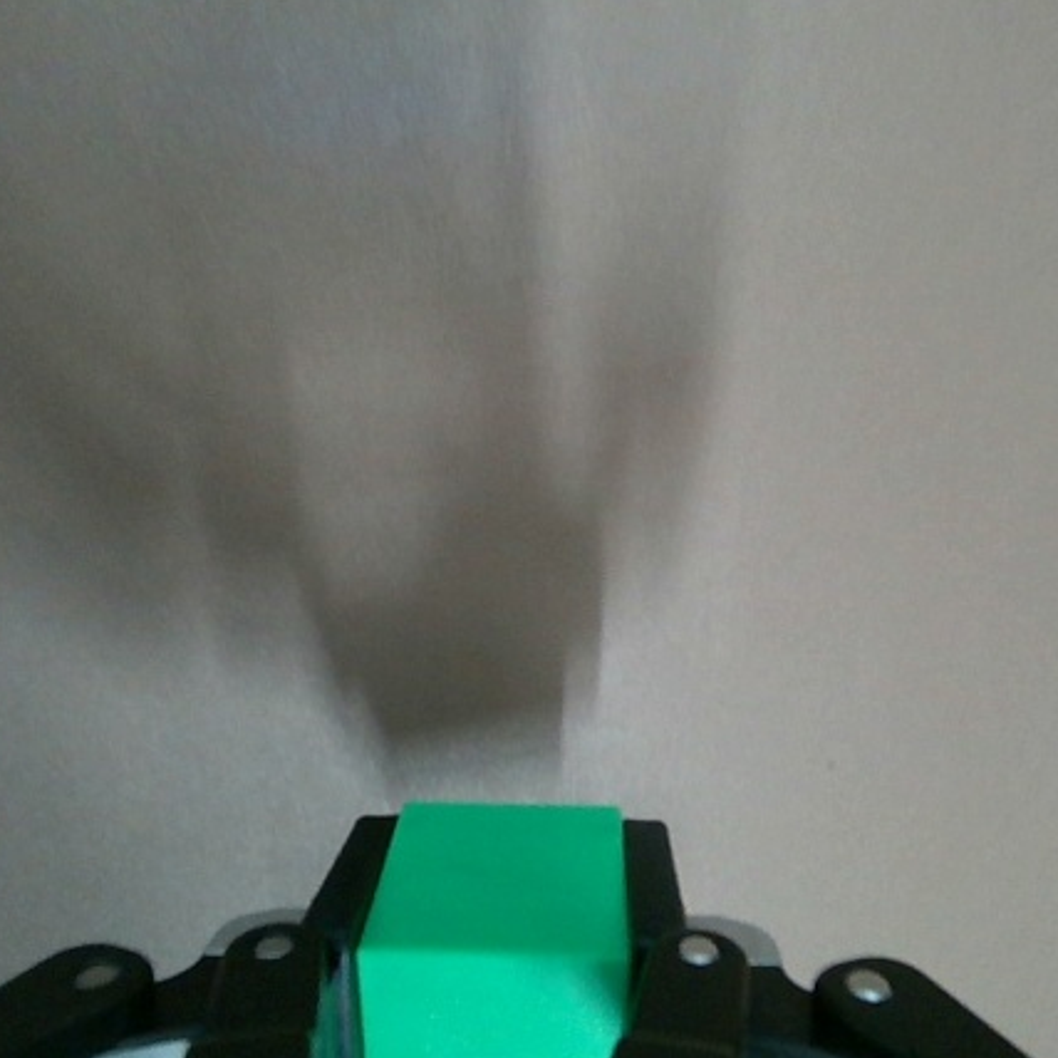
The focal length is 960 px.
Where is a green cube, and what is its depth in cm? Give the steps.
Position in the image: (494, 952)
Edge pixels: (360, 970), (628, 970)
Size in the image = 628 − 360 = 268 px
True size ≈ 3.4 cm
Distance = focal length × true size / size in the image = 960 × 3.4 / 268 = 12.2 cm
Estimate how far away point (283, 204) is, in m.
0.149
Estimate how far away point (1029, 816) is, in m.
0.218
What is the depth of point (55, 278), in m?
0.148
